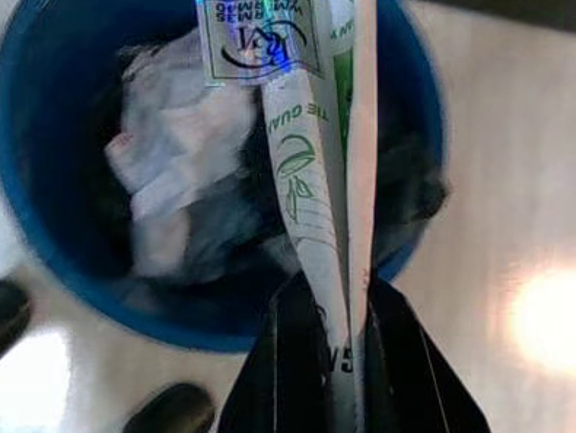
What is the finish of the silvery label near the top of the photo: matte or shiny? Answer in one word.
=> Shiny
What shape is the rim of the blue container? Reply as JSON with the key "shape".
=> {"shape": "round"}
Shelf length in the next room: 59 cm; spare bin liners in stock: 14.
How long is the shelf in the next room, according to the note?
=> 59 cm
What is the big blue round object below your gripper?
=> It is a blue bin with crumpled rubbish inside.
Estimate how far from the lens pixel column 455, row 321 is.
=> 68.2 centimeters
